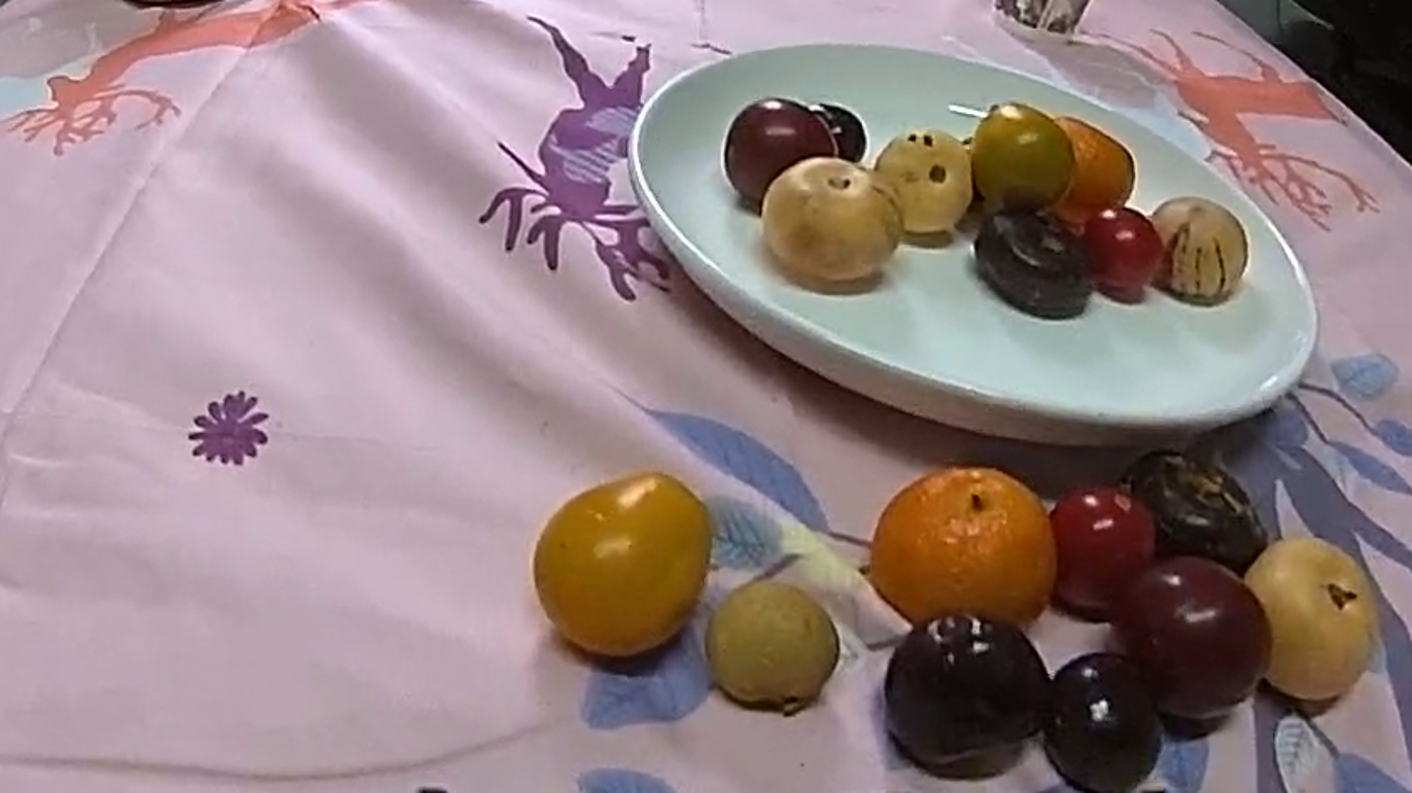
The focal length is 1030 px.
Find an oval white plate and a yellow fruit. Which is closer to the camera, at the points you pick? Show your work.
Oval white plate: pixel (1184, 376), depth ≈ 33.8 cm
Yellow fruit: pixel (624, 559), depth ≈ 21.8 cm
Depths: 21.8 < 33.8
Closer: yellow fruit
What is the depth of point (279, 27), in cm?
44.7
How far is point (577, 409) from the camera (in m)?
0.279
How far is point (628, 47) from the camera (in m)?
0.458
